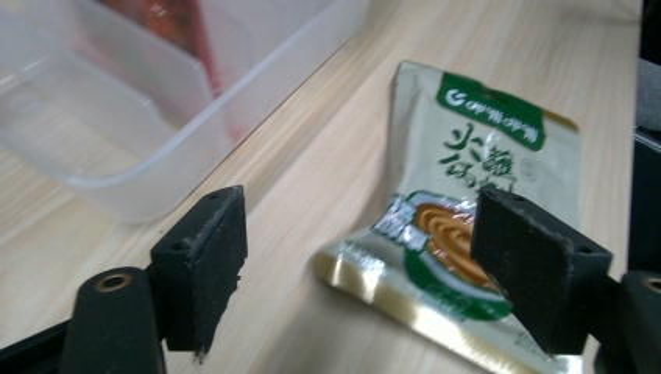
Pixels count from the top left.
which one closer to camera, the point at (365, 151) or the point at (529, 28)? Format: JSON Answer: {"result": "point at (365, 151)"}
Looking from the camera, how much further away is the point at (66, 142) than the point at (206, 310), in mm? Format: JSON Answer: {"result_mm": 105}
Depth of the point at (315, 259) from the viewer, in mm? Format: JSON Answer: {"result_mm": 152}
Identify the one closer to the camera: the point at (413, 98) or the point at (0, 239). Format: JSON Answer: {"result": "point at (0, 239)"}
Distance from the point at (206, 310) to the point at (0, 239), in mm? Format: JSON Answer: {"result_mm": 141}
